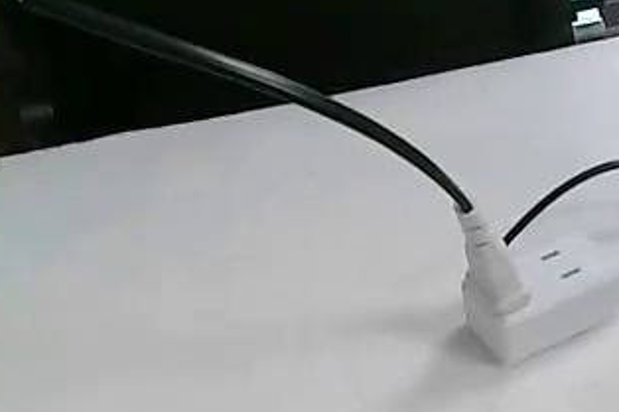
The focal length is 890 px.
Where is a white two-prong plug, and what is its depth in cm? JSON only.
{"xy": [529, 300], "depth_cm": 28.1}
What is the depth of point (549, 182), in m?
0.372
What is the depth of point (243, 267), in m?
0.358
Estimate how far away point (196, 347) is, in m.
0.323
